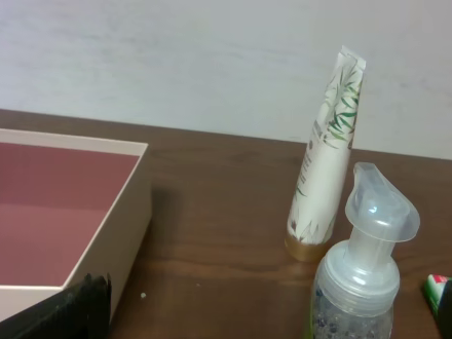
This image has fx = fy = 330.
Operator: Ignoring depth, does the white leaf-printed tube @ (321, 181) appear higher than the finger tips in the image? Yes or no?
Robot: yes
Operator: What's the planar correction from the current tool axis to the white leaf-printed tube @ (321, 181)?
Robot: right by 4.2cm, down by 5.3cm
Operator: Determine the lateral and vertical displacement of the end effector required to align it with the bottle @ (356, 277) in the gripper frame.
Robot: right by 4.1cm, down by 4.1cm
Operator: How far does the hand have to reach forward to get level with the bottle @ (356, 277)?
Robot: approximately 6.0cm
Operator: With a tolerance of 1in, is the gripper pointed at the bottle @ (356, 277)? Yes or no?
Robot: no
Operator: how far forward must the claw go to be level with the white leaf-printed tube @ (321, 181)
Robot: approximately 20.5cm
